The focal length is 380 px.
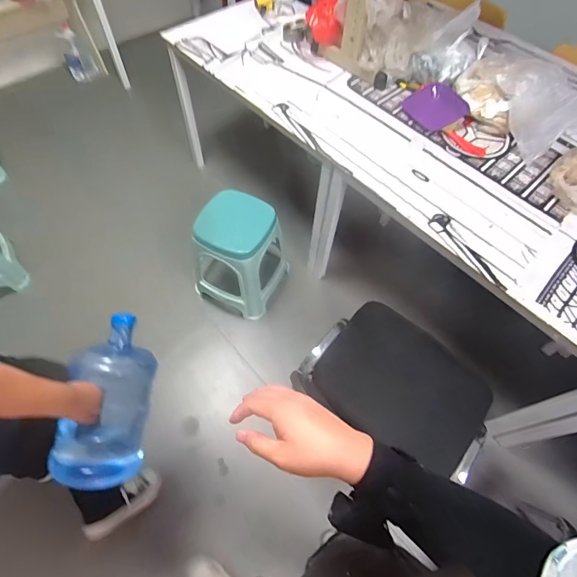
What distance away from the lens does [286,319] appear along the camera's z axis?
1.900 meters

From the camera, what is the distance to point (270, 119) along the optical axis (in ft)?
4.428

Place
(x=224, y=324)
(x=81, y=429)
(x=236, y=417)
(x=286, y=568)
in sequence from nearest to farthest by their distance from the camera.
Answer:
(x=236, y=417)
(x=81, y=429)
(x=286, y=568)
(x=224, y=324)

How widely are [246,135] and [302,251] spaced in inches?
30.42

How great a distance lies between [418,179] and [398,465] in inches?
39.97

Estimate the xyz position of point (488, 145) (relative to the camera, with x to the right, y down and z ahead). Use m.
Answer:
(0.747, -0.536, 1.363)

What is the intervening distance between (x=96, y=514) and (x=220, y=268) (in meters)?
0.996

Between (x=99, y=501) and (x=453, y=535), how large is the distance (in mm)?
1254

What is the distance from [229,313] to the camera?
1.833 metres

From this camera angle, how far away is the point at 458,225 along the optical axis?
3.735ft

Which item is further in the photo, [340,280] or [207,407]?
[340,280]

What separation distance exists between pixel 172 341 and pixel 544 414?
4.808 feet

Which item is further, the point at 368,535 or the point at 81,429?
the point at 81,429

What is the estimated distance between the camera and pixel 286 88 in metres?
1.446

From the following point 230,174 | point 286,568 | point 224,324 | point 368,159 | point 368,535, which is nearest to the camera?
point 368,535

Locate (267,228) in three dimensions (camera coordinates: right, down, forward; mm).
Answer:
(-83, -243, 1479)

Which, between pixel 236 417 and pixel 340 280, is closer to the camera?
pixel 236 417

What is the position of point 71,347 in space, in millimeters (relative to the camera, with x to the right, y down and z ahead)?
(-1164, 310, 2077)

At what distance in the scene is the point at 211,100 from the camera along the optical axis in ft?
6.526

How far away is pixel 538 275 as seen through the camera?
105.5 cm

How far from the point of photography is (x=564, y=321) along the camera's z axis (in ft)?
3.295

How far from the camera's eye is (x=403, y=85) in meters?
1.459

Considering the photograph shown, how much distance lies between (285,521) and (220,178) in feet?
5.882
